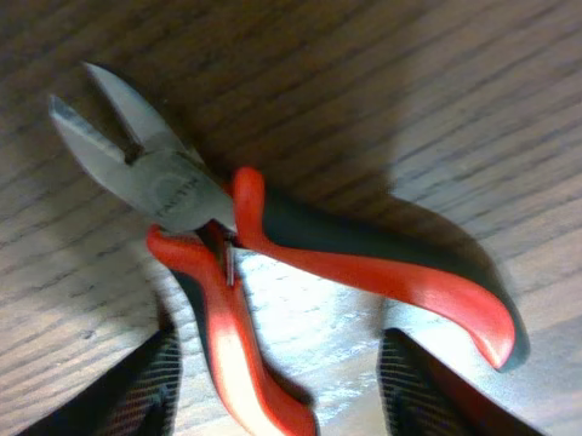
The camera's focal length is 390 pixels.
<question>Tell me the distance from the viewpoint to the surface at 421,380.
A) 48 mm
B) 102 mm
C) 33 mm
D) 70 mm</question>
<answer>D) 70 mm</answer>
<question>whats closer to the camera the surface at 296,385 or the surface at 451,191
A) the surface at 296,385
B) the surface at 451,191</question>
<answer>B) the surface at 451,191</answer>
<question>From where this photo was taken, how far away is the surface at 240,351?
A) 8 mm
B) 82 mm
C) 17 mm
D) 38 mm</question>
<answer>B) 82 mm</answer>
<question>In this picture, how far from the camera is the surface at 370,69?
A) 65 mm
B) 35 mm
C) 122 mm</question>
<answer>A) 65 mm</answer>
<question>Looking at this photo, what's the depth of the surface at 380,51?
A) 91 mm
B) 189 mm
C) 63 mm
D) 131 mm</question>
<answer>C) 63 mm</answer>
